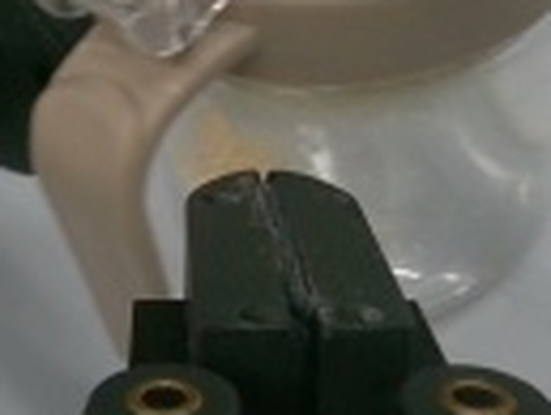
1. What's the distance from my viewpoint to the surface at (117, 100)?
Approx. 10.2 centimeters.
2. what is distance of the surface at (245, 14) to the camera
Approx. 11.2 centimeters.
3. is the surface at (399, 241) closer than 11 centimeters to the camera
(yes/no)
No.
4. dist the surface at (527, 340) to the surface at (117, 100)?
Approx. 11.7 centimeters.
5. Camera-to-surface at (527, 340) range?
Approx. 18.9 centimeters.
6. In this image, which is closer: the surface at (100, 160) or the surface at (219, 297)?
The surface at (219, 297).
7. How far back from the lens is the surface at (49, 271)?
Approx. 21.3 centimeters.
